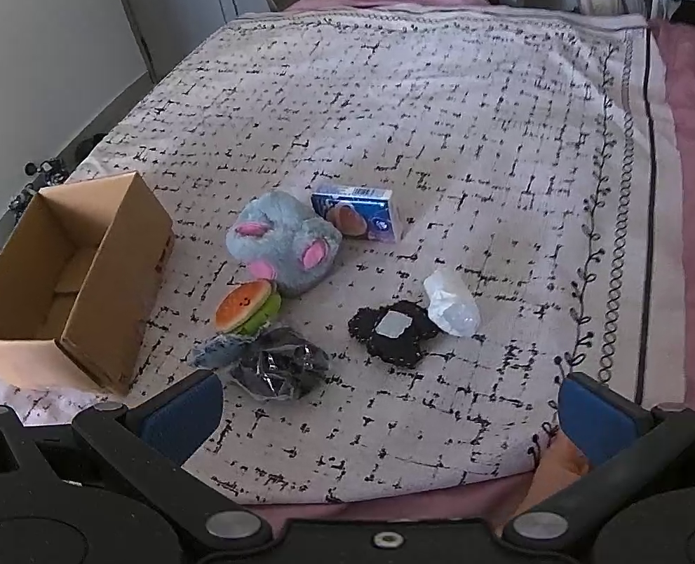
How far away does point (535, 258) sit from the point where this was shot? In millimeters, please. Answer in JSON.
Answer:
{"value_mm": 422}
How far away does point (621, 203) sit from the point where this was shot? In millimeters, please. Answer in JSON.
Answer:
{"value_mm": 443}
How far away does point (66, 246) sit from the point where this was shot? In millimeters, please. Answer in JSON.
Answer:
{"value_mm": 551}
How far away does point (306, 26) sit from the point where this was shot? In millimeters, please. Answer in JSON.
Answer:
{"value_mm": 808}
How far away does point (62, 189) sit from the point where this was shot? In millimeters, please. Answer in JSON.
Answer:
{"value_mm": 499}
